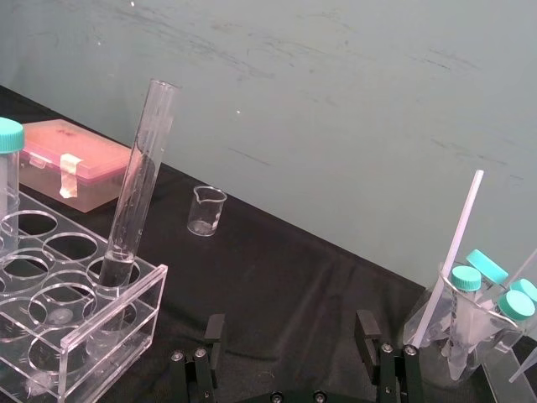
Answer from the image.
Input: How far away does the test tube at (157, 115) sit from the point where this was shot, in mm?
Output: About 193 mm.
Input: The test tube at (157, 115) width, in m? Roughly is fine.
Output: About 0.02 m.
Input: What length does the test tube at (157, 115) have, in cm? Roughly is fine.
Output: About 13 cm.
